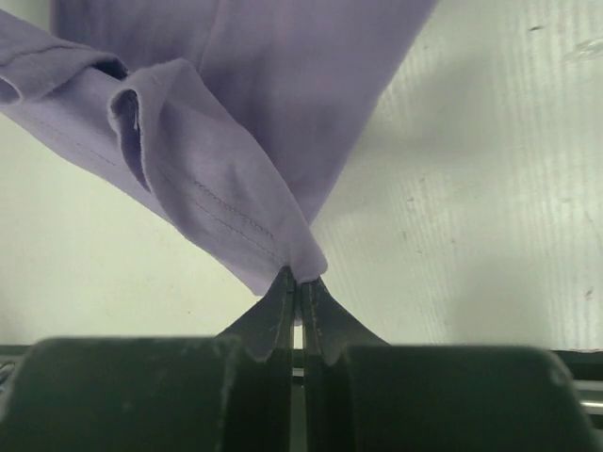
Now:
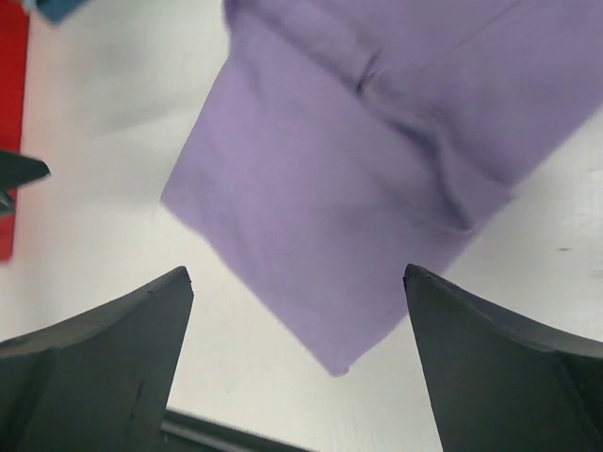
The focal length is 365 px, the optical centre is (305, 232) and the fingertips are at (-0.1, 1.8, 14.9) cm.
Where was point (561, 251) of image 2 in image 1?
[533, 32]
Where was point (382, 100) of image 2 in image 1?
out of view
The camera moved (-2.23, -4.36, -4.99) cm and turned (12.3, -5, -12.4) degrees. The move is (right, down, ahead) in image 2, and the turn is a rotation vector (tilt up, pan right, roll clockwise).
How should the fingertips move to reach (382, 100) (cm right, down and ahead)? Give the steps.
In image 1: out of view, so can't triangulate
Depth ≈ 25.7 cm
Right of the camera = (x - centre x) · depth / focal length = (382 - 305) · 25.7 / 365 = 5.4 cm
Down from the camera = (y - centre y) · depth / focal length = (100 - 232) · 25.7 / 365 = -9.3 cm
From the fingertips = (right, down, depth) - fingertips = (5.4, -9.3, 25.7) - (-0.1, 1.8, 14.9) = (5.5, -11.1, 10.8) cm
Would the fingertips close on that exact spot? no
